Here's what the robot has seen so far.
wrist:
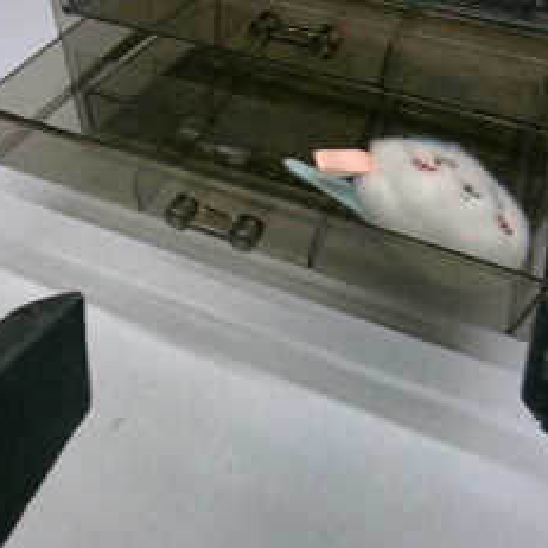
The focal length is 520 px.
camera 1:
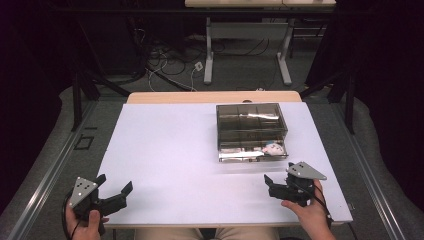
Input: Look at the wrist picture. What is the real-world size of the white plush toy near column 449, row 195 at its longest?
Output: It comes to about 7.5 centimetres.
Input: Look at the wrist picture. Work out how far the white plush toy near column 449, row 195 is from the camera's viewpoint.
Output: I'd estimate 16.1 centimetres.
